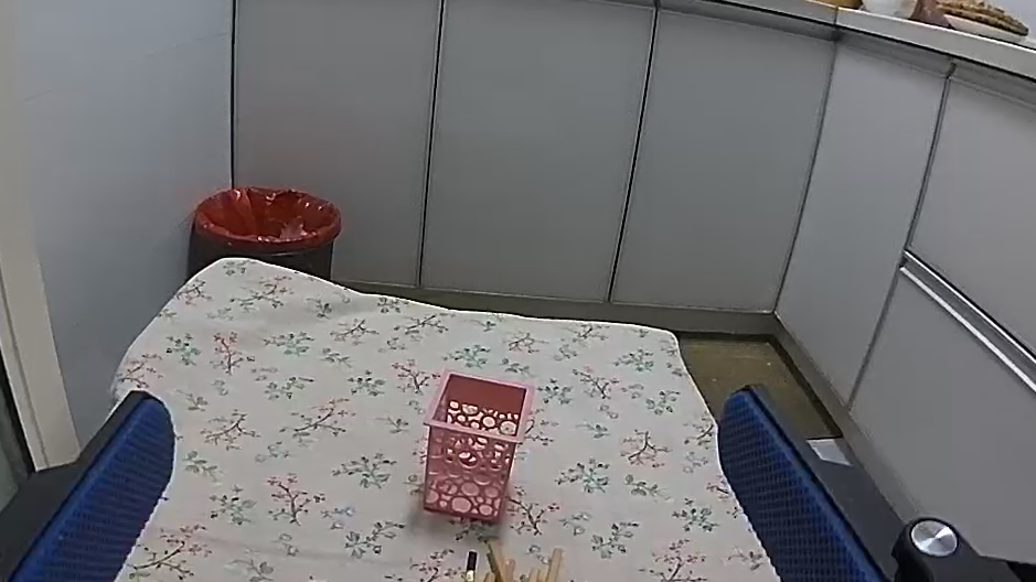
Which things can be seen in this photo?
A pink holder and some thin sticks on a table with a patterned cloth, a bin with a red liner, cabinets, a counter with a few items on it, and two blue gripper fingers.
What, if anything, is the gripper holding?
Nothing
From this vantage point, how far off is the pink perforated holder at pixel x=476, y=451 in m?
Around 0.49 metres.
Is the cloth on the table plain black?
No, it is a pale cloth with a pattern of small sprigs.
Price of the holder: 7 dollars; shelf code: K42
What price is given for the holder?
7 dollars
Tell me the width of the pink perforated holder at pixel x=476, y=451 in the real world. I need it in m.
Around 0.07 metres.
